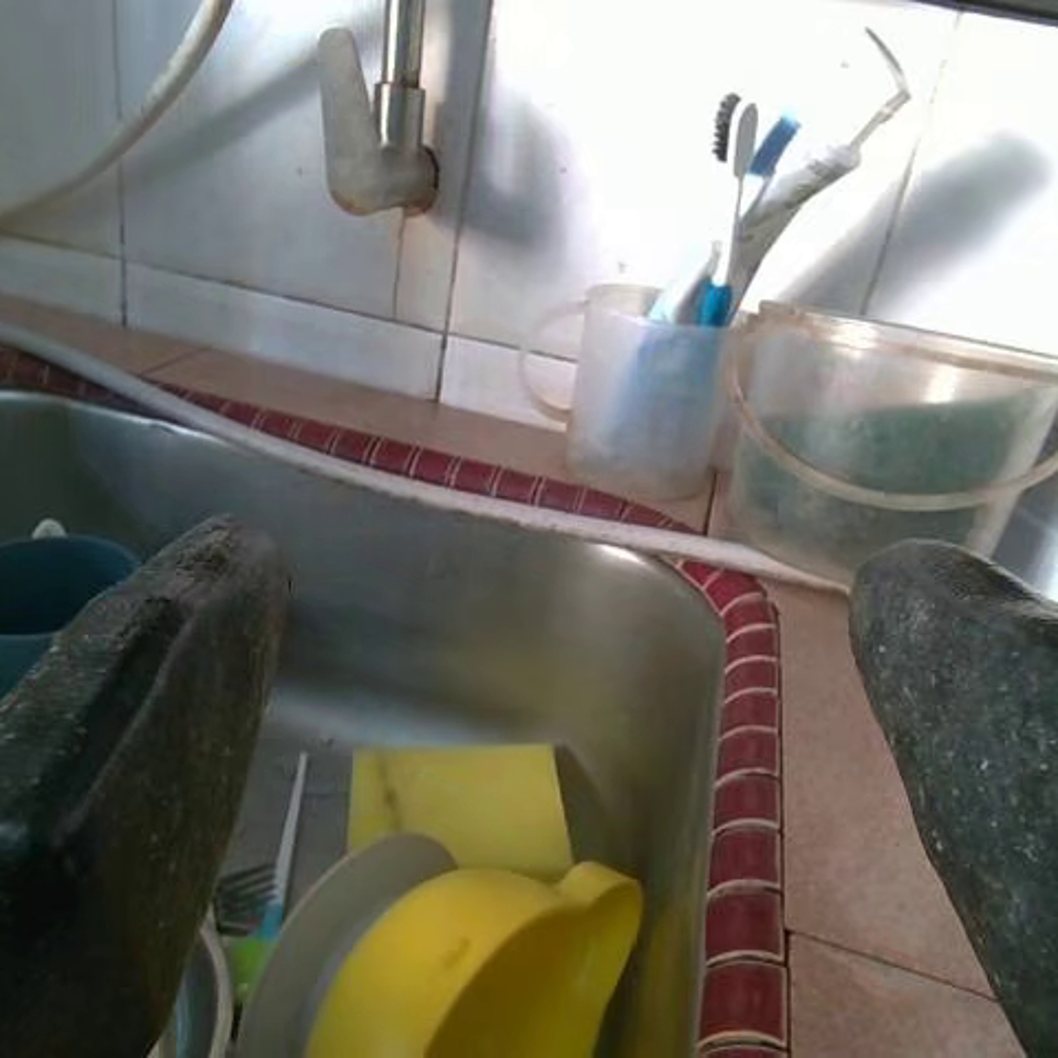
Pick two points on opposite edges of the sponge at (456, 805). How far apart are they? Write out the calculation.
Physical size ≈ 9.5 cm
Opposite edges: (352, 798), (565, 813)
Size in the image = √((565 - 352)² + (813 - 798)²) = 214 px
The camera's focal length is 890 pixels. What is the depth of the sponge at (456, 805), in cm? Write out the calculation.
Depth = focal length × physical size / size in the image = 890 × 9.5 / 214 = 39.5 cm
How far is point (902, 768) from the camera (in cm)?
9.0
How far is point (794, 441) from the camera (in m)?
0.32
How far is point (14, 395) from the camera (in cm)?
42.9
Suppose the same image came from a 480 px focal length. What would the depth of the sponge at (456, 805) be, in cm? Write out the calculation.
Depth = focal length × physical size / size in the image = 480 × 9.5 / 214 = 21.3 cm
